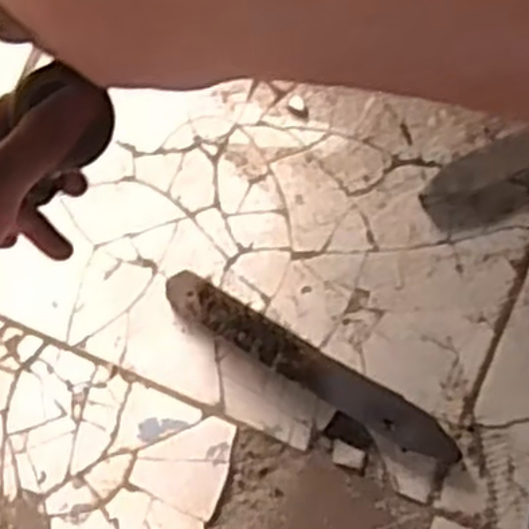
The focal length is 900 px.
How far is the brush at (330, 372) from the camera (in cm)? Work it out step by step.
Edges: (166, 283), (460, 458)
Physical span across the view ~ 24.8 cm
Span in pixels = sqrt((460 - 166)**2 + (458 - 283)**2) = 342 px
Distance from the camera = focal length * physical span / span in pixels = 900 * 24.8 / 342 = 65.3 cm
